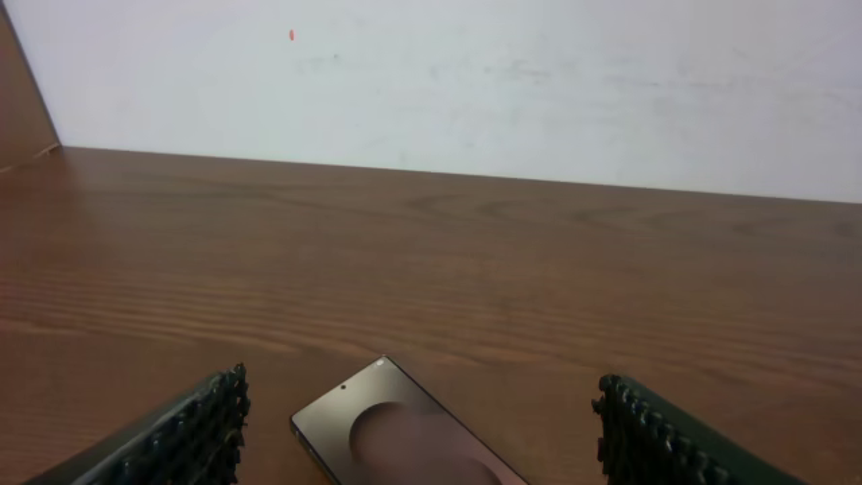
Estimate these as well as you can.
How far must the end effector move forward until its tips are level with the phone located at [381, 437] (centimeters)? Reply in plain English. The forward distance from the fingertips along the gripper's pointing direction to the phone located at [381, 437] is 10.9 centimeters.
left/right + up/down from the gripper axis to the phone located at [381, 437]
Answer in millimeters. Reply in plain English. The in-plane displacement from the gripper axis to the phone located at [381, 437] amounts to 30 millimeters left and 142 millimeters down.
